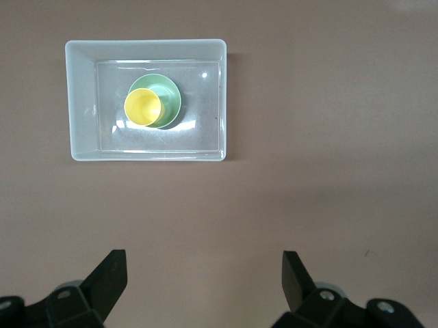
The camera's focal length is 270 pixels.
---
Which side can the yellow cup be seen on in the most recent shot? left
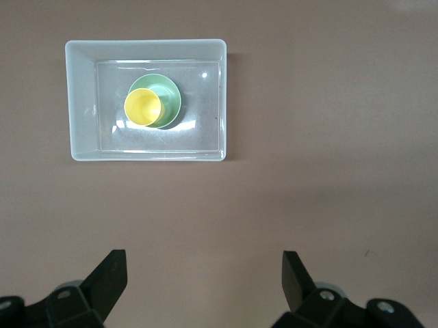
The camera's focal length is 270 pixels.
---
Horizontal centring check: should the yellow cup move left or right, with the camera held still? right
